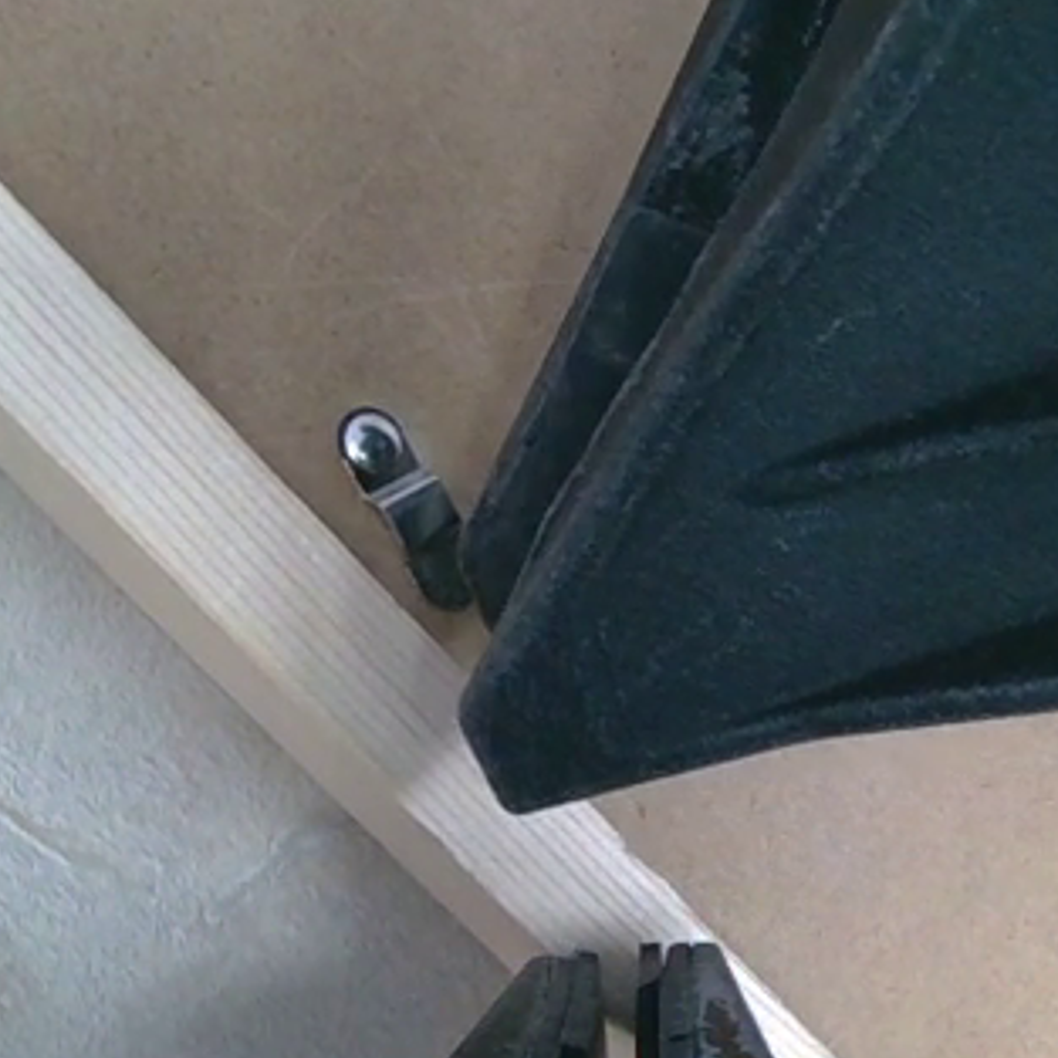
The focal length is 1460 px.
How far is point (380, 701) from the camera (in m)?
0.142
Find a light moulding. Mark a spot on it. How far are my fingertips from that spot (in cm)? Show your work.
Where the fingertips would meet: at (628, 983), depth ~ 14.8 cm
Light moulding: at (28, 353), depth ~ 12.9 cm
Ahead = object depth - fingertip depth = 12.9 - 14.8 = -1.9 cm
Right of the fingertips ~ -5.2 cm
Down from the fingertips ~ -5.9 cm
Distance = sqrt(ahead**2 + right**2 + down**2) = sqrt((-1.9)**2 + (-5.2)**2 + (-5.9)**2) = 8.1 cm
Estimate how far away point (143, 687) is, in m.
0.148
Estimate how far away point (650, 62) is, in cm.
17.1
